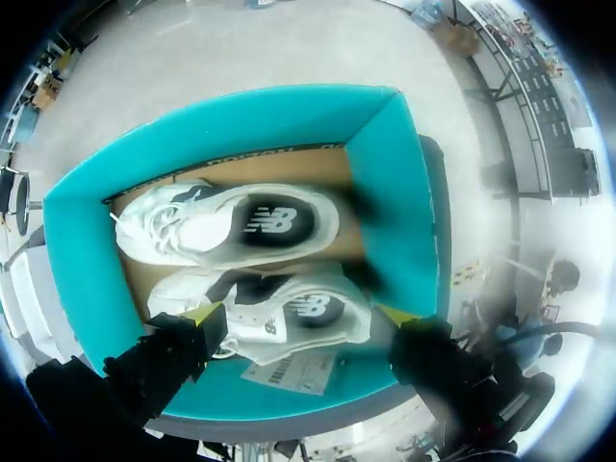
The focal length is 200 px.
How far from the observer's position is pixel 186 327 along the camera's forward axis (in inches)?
2.57

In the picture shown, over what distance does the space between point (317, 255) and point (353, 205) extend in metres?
0.088

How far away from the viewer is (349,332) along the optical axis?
7.68 inches

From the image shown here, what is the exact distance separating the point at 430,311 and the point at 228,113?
9.80 inches

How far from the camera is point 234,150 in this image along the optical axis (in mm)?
215

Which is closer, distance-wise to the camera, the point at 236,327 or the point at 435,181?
the point at 236,327

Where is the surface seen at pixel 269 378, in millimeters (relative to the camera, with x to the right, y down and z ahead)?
(-39, 177, 197)

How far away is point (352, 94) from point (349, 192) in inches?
6.25

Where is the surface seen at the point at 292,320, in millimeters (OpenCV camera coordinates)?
(-12, 110, 235)

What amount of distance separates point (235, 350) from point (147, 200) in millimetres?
197

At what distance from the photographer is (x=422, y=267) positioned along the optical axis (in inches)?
6.45

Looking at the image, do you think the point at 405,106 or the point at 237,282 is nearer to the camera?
the point at 405,106

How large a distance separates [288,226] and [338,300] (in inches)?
4.40

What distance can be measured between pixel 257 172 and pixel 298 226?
0.312 ft

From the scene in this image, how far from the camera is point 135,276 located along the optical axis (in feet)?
0.795

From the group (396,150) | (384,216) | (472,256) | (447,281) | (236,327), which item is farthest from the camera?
(472,256)

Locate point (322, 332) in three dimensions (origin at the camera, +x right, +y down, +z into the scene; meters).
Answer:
(0.025, 0.120, 0.222)

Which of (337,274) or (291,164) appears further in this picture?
(291,164)

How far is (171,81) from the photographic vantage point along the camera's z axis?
0.840 ft

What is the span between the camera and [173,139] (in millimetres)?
140

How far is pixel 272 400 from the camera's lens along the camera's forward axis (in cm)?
16.0

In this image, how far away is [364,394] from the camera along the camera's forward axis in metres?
0.151

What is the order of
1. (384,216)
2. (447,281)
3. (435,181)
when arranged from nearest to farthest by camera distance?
(384,216) → (435,181) → (447,281)
